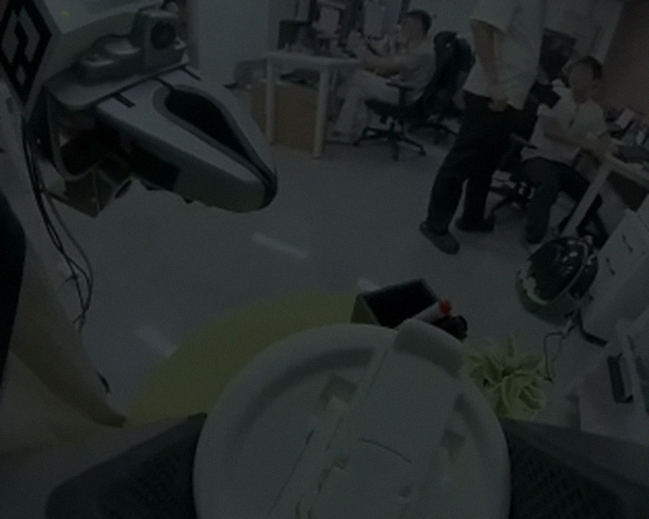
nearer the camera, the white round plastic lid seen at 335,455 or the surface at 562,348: white round plastic lid seen at 335,455
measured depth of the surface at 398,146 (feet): 8.9
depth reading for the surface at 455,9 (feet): 11.7
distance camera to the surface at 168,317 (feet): 4.1
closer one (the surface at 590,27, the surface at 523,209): surface at 523,209
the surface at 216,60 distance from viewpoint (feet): 12.5
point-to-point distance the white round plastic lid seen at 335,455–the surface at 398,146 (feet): 9.7
